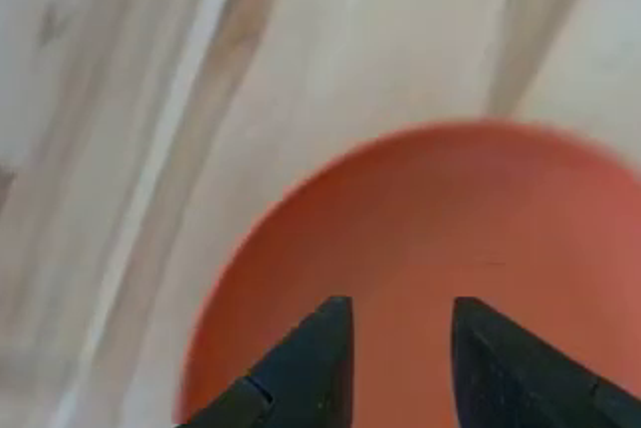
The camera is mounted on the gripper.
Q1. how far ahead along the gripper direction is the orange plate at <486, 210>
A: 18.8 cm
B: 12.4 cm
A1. B

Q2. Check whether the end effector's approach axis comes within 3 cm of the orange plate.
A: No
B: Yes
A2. A

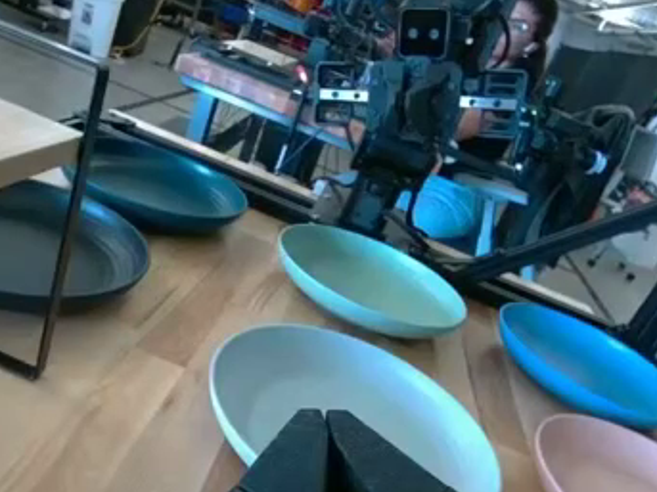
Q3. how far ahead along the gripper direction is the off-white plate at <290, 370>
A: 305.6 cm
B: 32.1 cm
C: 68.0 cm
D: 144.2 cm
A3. B

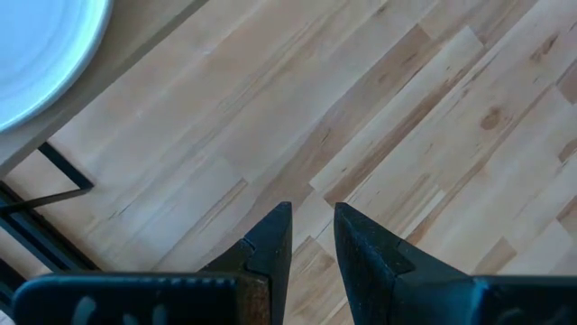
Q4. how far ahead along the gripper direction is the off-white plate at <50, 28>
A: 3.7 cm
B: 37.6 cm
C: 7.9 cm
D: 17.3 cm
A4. C

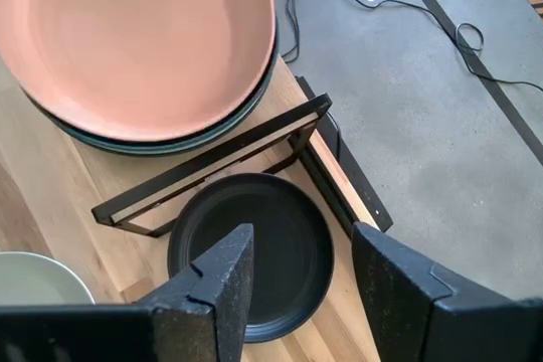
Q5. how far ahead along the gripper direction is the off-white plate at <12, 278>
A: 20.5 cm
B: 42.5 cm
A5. A

